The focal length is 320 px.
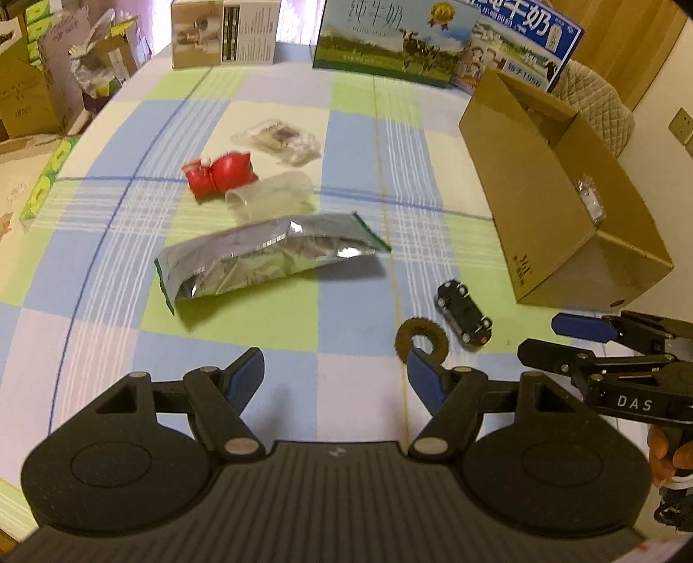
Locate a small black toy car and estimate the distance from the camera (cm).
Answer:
[464, 312], 26.9 cm

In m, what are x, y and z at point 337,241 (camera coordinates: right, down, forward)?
(0.000, -0.027, 0.254)

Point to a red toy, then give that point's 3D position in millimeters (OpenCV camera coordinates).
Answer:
(219, 173), at (-112, -97, 281)

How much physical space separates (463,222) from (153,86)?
51.0cm

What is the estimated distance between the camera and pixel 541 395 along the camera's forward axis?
77mm

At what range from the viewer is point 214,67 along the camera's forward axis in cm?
44.5

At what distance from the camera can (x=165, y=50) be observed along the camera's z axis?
463 millimetres

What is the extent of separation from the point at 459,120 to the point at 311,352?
481 millimetres

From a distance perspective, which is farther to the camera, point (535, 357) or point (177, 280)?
point (177, 280)

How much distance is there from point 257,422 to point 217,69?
0.54 m

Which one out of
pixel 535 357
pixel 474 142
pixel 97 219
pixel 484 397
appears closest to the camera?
pixel 484 397

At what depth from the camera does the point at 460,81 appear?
1.852 ft

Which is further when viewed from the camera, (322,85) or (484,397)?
(322,85)

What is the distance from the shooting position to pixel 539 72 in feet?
1.47

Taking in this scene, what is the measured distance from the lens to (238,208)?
0.31 meters

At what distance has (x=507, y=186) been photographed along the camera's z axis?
34.2 centimetres

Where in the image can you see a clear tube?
(271, 197)

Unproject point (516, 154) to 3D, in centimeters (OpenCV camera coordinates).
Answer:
(21.2, -14.4, 32.2)

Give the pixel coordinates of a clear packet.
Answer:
(277, 139)

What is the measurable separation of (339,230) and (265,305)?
0.282 ft

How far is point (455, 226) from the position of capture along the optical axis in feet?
1.16

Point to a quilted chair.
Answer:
(602, 104)

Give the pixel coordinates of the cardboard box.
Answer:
[550,208]
